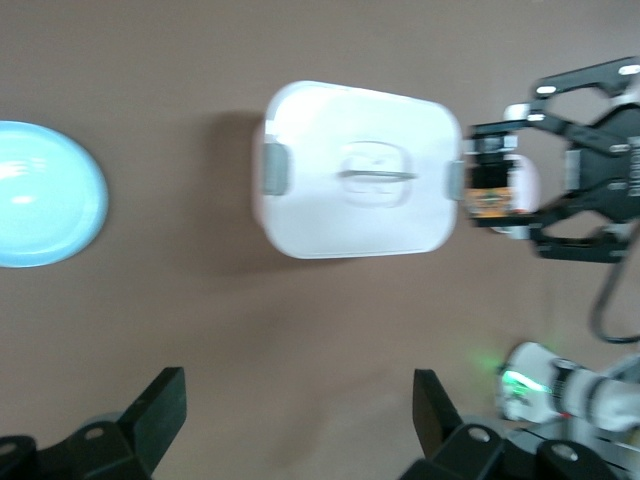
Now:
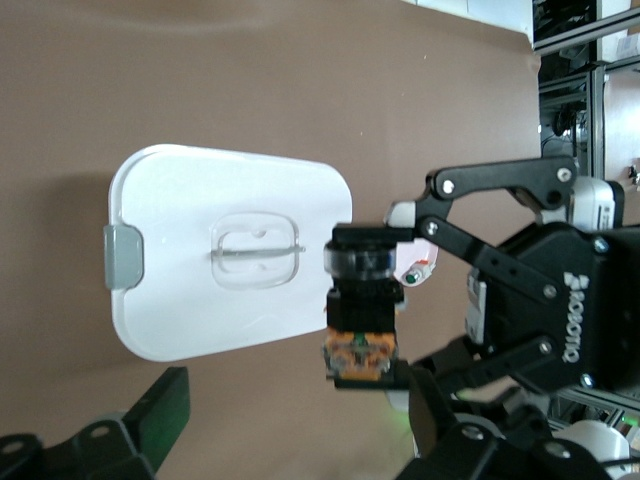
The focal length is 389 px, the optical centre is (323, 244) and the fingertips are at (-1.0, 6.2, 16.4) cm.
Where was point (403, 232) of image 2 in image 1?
[517, 123]
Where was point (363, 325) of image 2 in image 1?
[494, 181]
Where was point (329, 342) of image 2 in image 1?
[470, 196]
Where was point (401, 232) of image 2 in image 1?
[515, 123]
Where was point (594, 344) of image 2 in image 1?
out of view
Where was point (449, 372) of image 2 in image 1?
[550, 210]
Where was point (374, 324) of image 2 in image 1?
[502, 181]
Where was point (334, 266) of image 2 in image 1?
[472, 149]
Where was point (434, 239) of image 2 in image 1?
[538, 124]
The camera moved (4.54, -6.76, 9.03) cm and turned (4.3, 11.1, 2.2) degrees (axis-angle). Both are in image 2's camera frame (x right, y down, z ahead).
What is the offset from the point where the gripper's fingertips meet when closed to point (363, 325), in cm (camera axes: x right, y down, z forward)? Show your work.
In image 1: (494, 181)
Lens distortion: small
Corrected for the turn = (494, 181) rotated by (-4.3, -11.1, -2.2) degrees = (407, 209)
Parallax in y = 209 − 325 = -116 px
Pixels from centre = 209 − 244 = -35 px
Depth = (focal length × move down − pixels from centre × move ahead) / parallax = (389 × (-6.76) − (-35) × 9.03) / (-116) = (-2629.64 − (-316.05)) / (-116) = -2313.59 / (-116) = 19.9 cm
Right of the camera = (x − centre x) × depth / focal length = (363 − 323) × 19.9 / 389 = 2.0 cm
Down from the camera = (y − centre y) × depth / focal length = (325 − 244) × 19.9 / 389 = 4.1 cm
Offset = (right, down, depth) − fingertips = (2.0, 4.1, 19.9) − (-1.0, 6.2, 16.4) = (3.0, -2.1, 3.5) cm
Is that point where the fingertips would close? no
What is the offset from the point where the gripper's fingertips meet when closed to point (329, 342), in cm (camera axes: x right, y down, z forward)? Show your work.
In image 1: (470, 196)
Lens distortion: small
Corrected for the turn = (470, 196) rotated by (-4.3, -11.1, -2.2) degrees = (387, 223)
Parallax in y = 223 − 342 = -119 px
Pixels from centre = 223 − 244 = -21 px
Depth = (focal length × move down − pixels from centre × move ahead) / parallax = (389 × (-6.76) − (-21) × 9.03) / (-119) = (-2629.64 − (-189.63)) / (-119) = -2440.01 / (-119) = 20.5 cm
Right of the camera = (x − centre x) × depth / focal length = (329 − 323) × 20.5 / 389 = 0.3 cm
Down from the camera = (y − centre y) × depth / focal length = (342 − 244) × 20.5 / 389 = 5.2 cm
Offset = (right, down, depth) − fingertips = (0.3, 5.2, 20.5) − (-1.0, 6.2, 16.4) = (1.3, -1.0, 4.1) cm
Is that point where the fingertips would close? no
